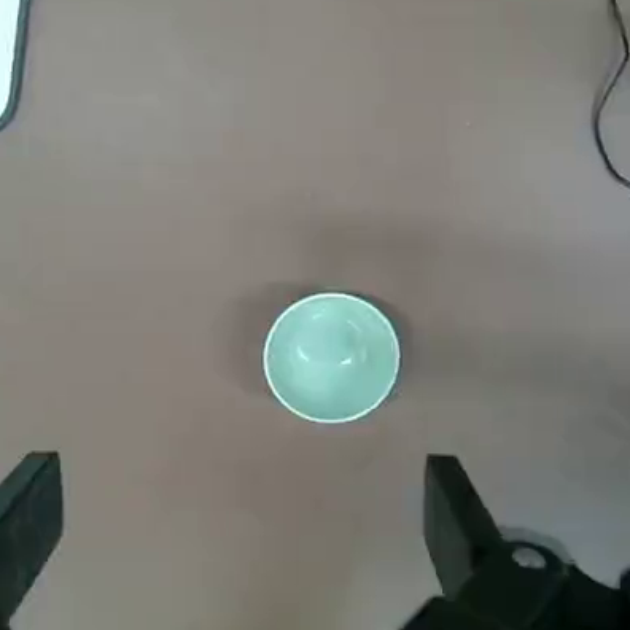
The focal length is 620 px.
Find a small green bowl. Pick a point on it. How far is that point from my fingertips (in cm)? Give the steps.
Where the fingertips would meet: at (246, 465), depth ≈ 15.6 cm
Small green bowl: at (331, 352), depth ≈ 58.6 cm
Ahead = object depth - fingertip depth = 58.6 - 15.6 = 43.0 cm
Right of the fingertips ≈ 5.8 cm
Down from the fingertips ≈ 3.2 cm
Total distance = √(ahead² + right² + down²) = √(43.0² + 5.8² + 3.2²) = 43.5 cm
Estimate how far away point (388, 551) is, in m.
0.636
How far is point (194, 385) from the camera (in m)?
0.612
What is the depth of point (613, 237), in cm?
58.3
